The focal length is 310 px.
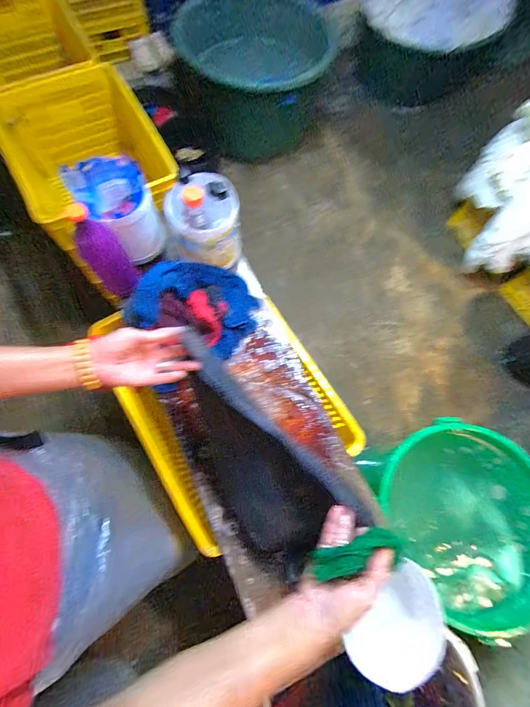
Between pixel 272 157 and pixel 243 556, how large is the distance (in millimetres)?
1846

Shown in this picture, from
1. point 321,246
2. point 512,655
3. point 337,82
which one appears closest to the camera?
point 512,655

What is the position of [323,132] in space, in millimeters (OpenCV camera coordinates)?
(346, -1311, 1838)

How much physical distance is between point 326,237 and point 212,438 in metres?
1.316

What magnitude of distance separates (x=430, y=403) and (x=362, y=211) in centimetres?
112.0

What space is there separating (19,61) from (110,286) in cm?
124.5

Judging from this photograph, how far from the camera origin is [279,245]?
4.983ft

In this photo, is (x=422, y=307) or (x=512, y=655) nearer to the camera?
(x=512, y=655)

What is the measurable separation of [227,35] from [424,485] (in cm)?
214.2

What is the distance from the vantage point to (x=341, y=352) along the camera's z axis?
141.2cm

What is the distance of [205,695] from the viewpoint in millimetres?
309

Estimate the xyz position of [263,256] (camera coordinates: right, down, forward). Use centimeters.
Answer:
(-0.9, -47.9, 153.6)

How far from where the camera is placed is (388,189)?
1933mm

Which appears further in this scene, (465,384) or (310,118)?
(310,118)

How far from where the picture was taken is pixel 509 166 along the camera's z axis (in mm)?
1247

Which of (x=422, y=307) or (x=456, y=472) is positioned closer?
(x=456, y=472)

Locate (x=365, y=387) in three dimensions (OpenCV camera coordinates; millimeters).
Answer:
(442, 150, 1361)

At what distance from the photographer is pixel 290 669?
328 millimetres

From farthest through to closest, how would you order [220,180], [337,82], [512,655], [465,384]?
[337,82], [465,384], [512,655], [220,180]

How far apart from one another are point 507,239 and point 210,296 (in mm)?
1337

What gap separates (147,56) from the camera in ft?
5.246

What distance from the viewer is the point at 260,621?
13.98 inches

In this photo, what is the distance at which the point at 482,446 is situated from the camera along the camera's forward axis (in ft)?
2.750
